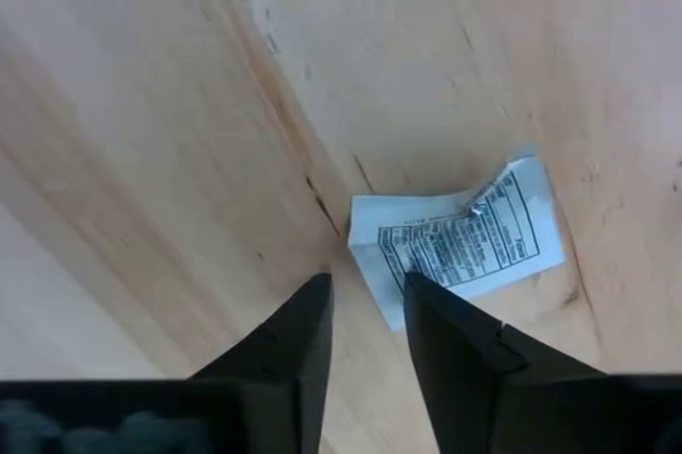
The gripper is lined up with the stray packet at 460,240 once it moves 18 mm right and 19 mm up.
